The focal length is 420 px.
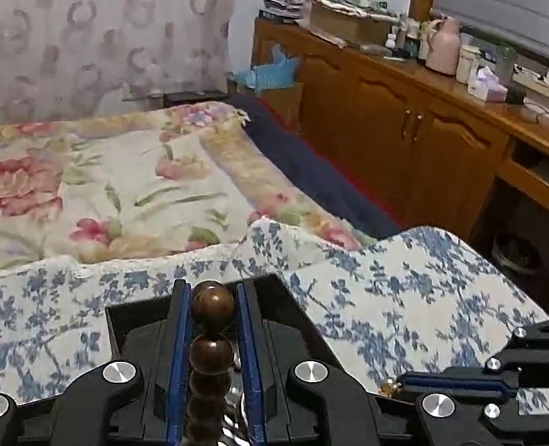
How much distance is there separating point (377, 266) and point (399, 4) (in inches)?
73.97

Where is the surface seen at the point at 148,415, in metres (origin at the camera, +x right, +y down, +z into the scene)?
(-0.024, 0.039, 0.073)

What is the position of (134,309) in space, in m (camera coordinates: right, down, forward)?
(-0.092, 0.059, 0.262)

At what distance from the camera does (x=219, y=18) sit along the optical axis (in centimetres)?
196.5

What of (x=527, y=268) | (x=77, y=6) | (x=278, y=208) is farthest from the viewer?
(x=77, y=6)

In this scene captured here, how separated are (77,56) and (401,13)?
5.327 feet

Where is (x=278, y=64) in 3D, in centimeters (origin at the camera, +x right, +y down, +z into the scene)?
(3.1, -74.8, 187.4)

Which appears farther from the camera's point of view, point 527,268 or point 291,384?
point 527,268

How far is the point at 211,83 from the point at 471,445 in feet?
7.48

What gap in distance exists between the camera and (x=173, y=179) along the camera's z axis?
3.403 ft

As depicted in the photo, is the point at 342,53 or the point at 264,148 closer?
the point at 264,148

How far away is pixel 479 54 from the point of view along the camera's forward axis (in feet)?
4.79

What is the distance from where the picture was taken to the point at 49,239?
0.75 metres

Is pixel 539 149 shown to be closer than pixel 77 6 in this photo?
Yes

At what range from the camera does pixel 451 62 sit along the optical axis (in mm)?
1522

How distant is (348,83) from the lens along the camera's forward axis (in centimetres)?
171.2

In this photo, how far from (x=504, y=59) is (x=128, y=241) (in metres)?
1.55

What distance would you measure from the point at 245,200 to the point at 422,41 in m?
1.26

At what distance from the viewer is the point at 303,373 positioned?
8.3cm

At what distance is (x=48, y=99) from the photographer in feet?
5.65

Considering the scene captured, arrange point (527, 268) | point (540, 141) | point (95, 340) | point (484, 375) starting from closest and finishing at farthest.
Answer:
point (484, 375) → point (95, 340) → point (540, 141) → point (527, 268)

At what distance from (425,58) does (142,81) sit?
1.39 m

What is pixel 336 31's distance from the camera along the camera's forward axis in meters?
1.71
